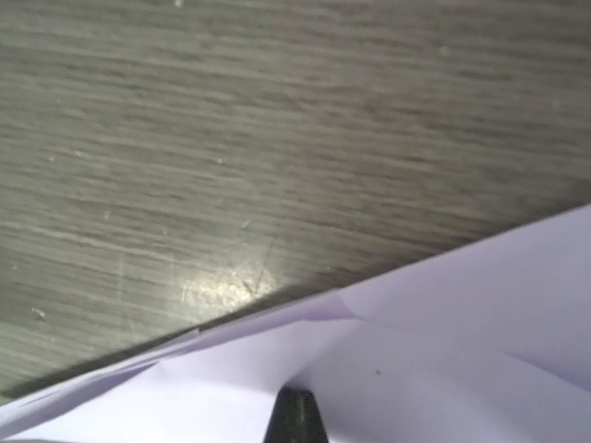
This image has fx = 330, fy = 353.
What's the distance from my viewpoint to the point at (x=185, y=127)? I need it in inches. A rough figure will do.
Roughly 3 in.
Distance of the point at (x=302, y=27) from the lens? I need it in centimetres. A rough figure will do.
About 7 cm.
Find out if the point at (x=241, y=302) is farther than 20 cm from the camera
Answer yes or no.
No.
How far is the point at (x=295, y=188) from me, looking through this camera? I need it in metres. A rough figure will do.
Looks like 0.08 m.
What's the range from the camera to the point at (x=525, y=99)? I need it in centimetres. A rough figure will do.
Maybe 6 cm.
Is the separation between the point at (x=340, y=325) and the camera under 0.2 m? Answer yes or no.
Yes.
